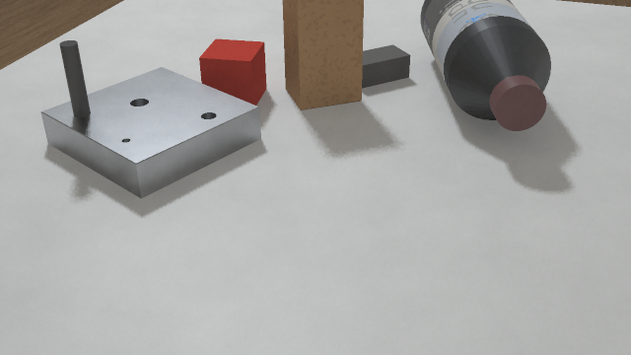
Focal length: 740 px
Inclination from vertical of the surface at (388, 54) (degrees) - 88 deg
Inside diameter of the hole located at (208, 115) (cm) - 1.0 centimeters
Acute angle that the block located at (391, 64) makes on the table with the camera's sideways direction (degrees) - 27 deg
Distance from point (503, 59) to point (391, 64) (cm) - 11.0 centimeters
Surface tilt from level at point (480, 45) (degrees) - 46 deg
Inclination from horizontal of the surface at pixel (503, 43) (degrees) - 33 deg
